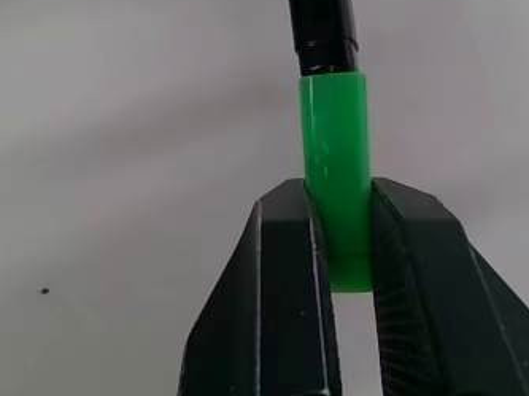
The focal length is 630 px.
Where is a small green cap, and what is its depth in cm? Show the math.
Pixel: (335, 170)
Edge pixels: (332, 73), (343, 291)
Size in pixels = √((343 − 332)² + (291 − 73)²) = 218 px
Actual size ≈ 3.3 cm
Depth = focal length × actual size / size in pixels = 630 × 3.3 / 218 = 9.5 cm
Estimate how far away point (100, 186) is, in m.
0.17
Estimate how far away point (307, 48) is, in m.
0.10
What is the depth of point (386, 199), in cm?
8.6
